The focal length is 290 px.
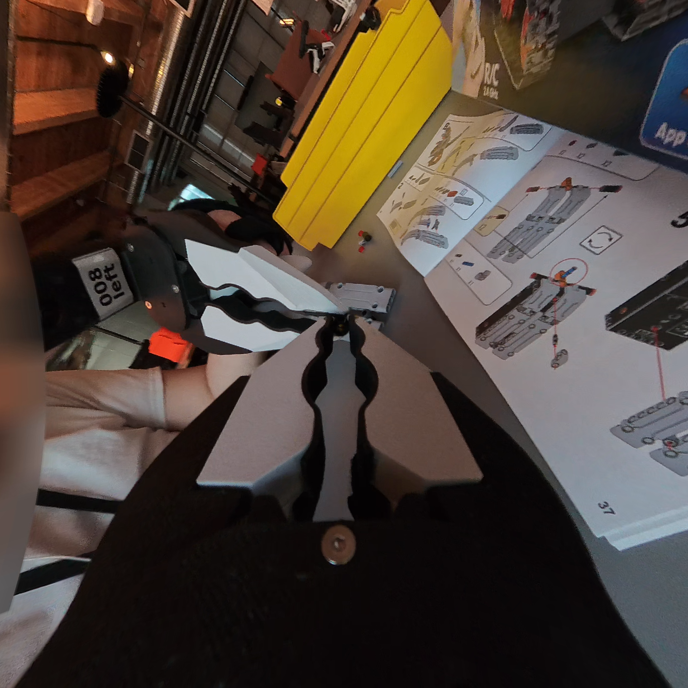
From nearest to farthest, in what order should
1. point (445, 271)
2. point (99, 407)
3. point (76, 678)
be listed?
1. point (76, 678)
2. point (445, 271)
3. point (99, 407)

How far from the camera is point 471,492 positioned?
0.204 feet

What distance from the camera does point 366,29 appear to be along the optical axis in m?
1.292

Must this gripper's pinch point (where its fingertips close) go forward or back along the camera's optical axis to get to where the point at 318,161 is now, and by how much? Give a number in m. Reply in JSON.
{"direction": "forward", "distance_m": 0.215}

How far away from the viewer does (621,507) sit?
3.89 inches

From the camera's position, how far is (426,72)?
0.327 m

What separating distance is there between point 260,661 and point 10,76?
11.965 feet

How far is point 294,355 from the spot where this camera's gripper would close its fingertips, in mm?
54

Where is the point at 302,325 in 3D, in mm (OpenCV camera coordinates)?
(-23, -10, 159)

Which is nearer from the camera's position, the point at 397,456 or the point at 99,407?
the point at 397,456

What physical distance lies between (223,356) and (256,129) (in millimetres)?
1974

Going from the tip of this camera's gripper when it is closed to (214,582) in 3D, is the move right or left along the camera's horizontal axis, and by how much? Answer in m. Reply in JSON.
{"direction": "left", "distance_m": 0.019}

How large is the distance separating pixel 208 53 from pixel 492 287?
7338mm

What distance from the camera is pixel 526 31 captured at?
147 mm

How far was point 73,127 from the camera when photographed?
181.69 inches

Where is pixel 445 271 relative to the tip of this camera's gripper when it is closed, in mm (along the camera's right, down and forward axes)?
(75, -39, 55)

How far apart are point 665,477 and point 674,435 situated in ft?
0.047

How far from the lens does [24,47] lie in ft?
10.780

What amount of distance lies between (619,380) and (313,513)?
8.33 inches

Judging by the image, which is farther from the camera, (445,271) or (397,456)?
(445,271)

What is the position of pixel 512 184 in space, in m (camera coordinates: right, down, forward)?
(0.113, -0.107, 0.193)

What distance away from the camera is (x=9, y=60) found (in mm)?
1974

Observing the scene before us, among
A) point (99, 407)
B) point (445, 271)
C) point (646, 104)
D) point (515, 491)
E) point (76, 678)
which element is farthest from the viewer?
point (99, 407)

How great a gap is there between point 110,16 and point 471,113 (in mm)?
6177

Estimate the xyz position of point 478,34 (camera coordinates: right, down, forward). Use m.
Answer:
(0.090, -0.207, 0.193)

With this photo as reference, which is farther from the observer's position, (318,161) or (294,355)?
(318,161)

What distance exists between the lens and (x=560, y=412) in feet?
0.405
